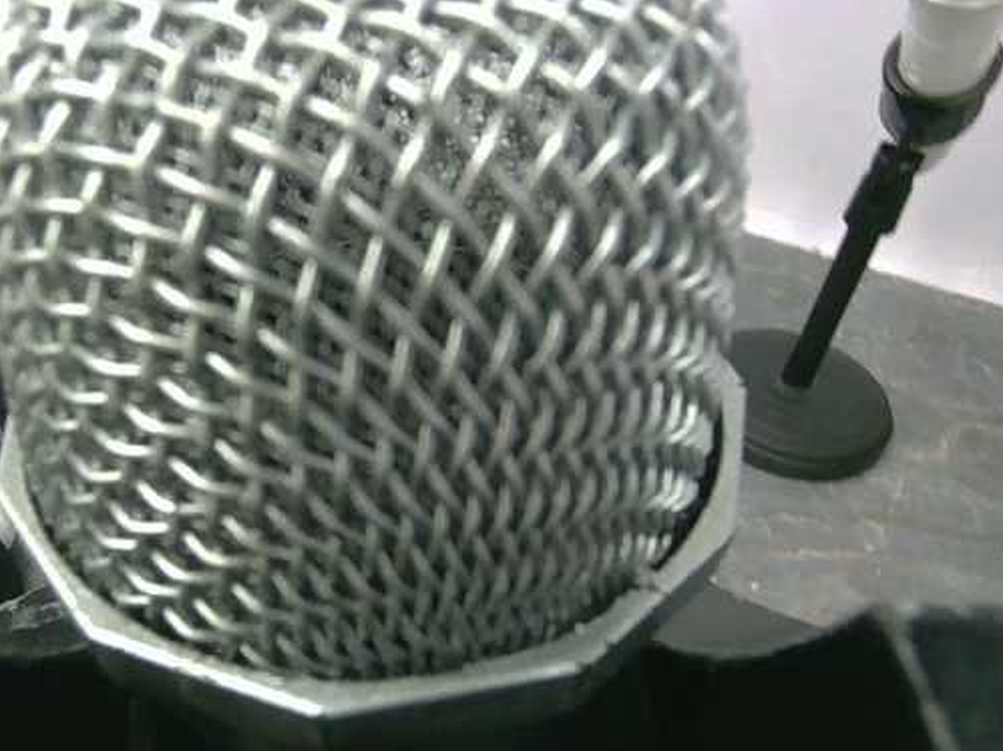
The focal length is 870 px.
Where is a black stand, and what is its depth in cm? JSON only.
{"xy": [821, 420], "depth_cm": 47.1}
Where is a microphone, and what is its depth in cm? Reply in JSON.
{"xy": [358, 161], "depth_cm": 4.7}
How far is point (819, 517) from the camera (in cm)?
44.2
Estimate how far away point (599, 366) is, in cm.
5.3
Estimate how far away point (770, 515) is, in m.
0.443
